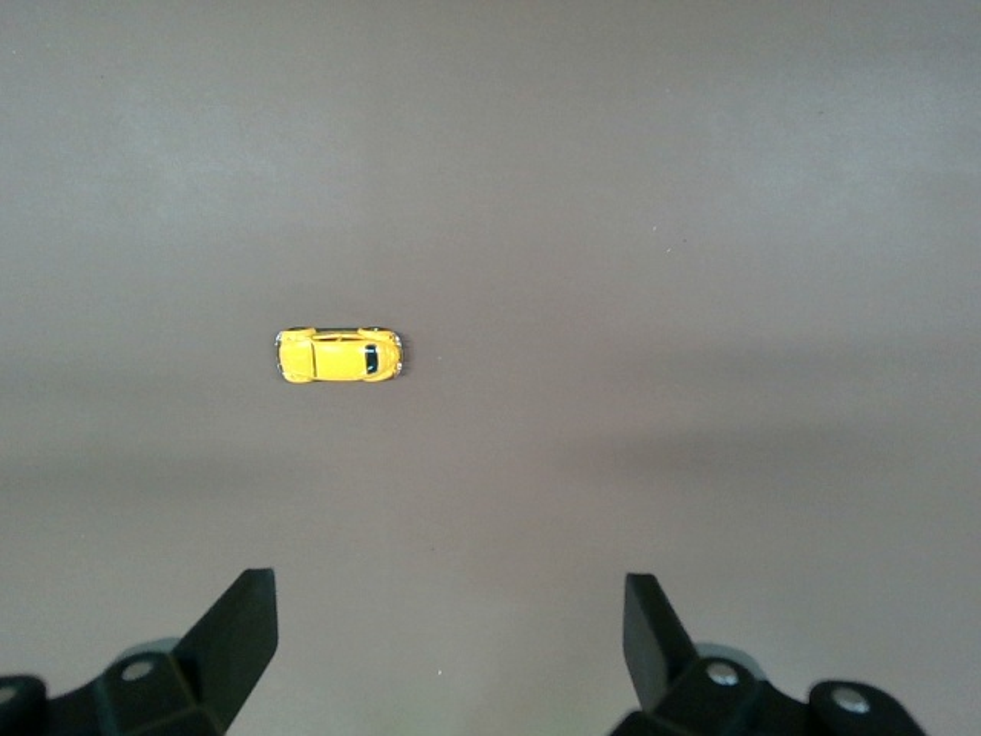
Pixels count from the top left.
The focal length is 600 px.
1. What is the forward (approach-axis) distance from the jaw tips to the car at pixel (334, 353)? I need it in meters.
0.346 m
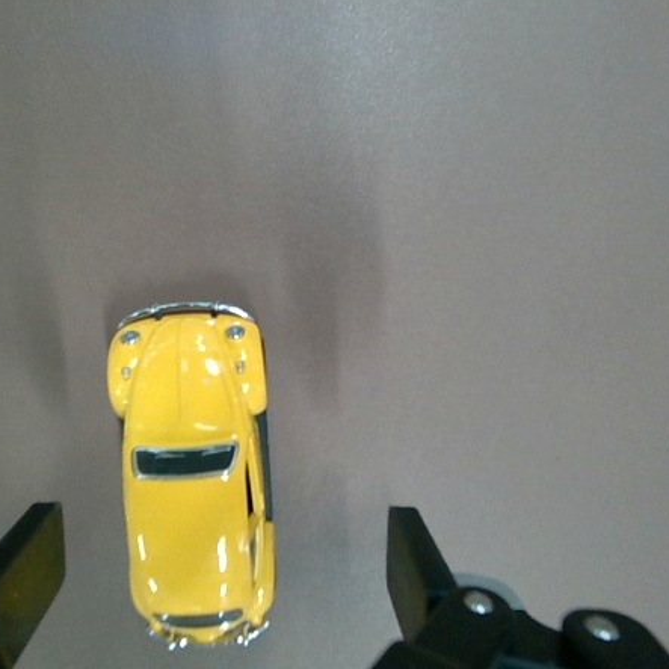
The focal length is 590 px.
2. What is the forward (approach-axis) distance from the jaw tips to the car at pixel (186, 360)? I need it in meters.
0.006 m
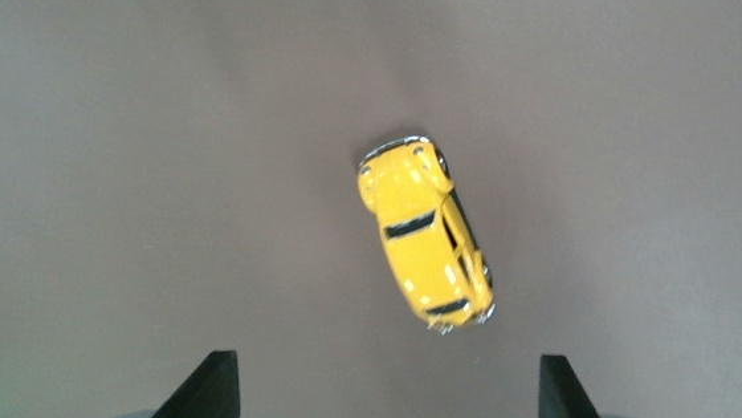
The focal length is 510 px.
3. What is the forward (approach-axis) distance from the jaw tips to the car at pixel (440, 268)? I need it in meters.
0.100 m
